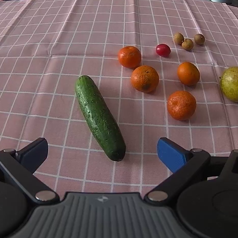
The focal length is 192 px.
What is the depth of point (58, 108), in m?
0.32
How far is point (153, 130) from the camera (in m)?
0.29
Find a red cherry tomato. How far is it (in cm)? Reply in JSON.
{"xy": [163, 49], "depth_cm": 36.8}
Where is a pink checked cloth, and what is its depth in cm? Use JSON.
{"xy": [11, 77], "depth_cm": 37.7}
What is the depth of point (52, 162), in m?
0.27
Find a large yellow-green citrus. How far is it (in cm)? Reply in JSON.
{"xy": [236, 84], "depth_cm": 26.9}
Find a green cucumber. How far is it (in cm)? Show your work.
Pixel: (99, 117)
Endpoints: (87, 125), (111, 112)
Apparent size = √((111 - 87)² + (125 - 112)²) = 27 px
Actual size ≈ 3.8 cm
Depth = focal length · actual size / apparent size = 192 · 3.8 / 27 = 27.0 cm
